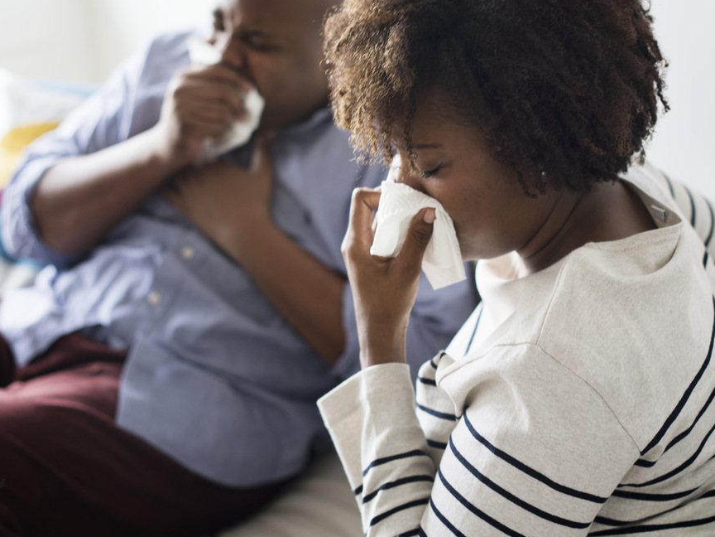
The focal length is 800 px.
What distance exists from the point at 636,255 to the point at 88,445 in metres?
0.84

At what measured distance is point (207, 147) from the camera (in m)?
1.35

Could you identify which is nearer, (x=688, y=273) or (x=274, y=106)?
(x=688, y=273)

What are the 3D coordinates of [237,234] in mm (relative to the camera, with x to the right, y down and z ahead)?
(-203, -58, 1351)

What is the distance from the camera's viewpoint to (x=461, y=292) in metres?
1.18

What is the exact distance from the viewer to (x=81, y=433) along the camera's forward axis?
1.19m

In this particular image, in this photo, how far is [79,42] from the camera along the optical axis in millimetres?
2995

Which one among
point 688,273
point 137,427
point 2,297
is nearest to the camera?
point 688,273

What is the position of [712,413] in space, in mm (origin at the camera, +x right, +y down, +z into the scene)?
(321, 131, 719)

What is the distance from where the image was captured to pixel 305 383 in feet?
4.44

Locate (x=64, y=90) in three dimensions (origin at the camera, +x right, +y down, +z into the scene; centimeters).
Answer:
(-70, -42, 191)

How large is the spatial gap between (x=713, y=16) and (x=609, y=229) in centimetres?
56

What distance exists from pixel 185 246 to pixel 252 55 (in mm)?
342

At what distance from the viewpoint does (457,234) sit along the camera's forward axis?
2.58 feet

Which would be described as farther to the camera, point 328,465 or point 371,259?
point 328,465

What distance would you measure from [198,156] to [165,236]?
6.6 inches

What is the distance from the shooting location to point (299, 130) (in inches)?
56.0

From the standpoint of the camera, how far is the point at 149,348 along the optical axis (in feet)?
4.32

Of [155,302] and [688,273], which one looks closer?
[688,273]

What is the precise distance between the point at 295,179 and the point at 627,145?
2.42 ft

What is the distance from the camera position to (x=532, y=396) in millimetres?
666

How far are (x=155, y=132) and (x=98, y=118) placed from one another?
0.27m

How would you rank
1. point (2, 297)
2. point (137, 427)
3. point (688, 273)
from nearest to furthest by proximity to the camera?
point (688, 273)
point (137, 427)
point (2, 297)
